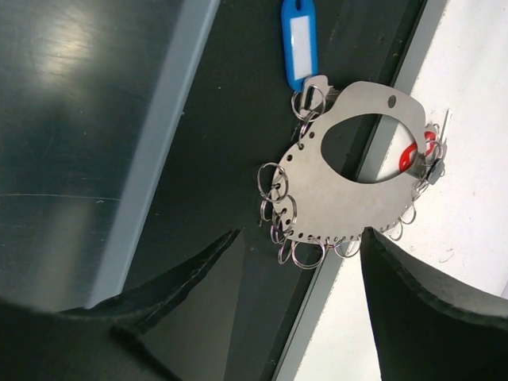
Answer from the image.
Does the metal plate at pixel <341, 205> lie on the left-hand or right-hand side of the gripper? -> Right.
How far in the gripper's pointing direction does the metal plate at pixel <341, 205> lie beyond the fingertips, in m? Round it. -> Approximately 0.07 meters.
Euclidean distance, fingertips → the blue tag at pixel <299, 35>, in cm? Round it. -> Approximately 10 centimeters.
